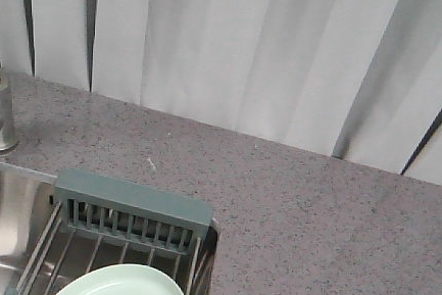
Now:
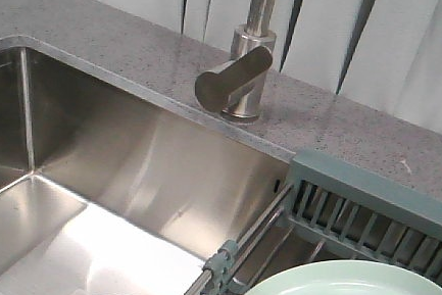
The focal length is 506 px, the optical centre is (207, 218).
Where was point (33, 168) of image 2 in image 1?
out of view
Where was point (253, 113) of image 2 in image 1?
[12, 143]
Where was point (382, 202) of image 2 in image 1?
[133, 208]
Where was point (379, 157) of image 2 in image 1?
[129, 159]
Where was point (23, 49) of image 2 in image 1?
out of view
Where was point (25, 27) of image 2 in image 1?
out of view
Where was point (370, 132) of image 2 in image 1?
[121, 131]
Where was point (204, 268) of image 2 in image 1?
out of view
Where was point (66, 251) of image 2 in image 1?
out of view
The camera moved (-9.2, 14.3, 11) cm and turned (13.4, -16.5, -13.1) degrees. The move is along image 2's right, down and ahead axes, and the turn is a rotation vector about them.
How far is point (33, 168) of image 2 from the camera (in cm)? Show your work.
Same point in image 1: out of view, so can't triangulate
Depth by eye ≈ 73.1 cm
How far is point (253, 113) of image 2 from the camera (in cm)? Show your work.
Same point in image 1: (12, 143)
Lens distortion: small
With the camera's turn undone = (12, 143) rotated by (-13.4, 16.5, 13.1) degrees = (174, 240)
Shift in y = 240 − 113 = 127 px
Pixels from centre = 240 − 218 = 22 px
Depth = (focal length × move down − pixels from centre × move ahead) / shift = (506 × 14.3 − 22 × 11) / 127 = (7235.8 − 242) / 127 = 6993.8 / 127 = 55.1 cm
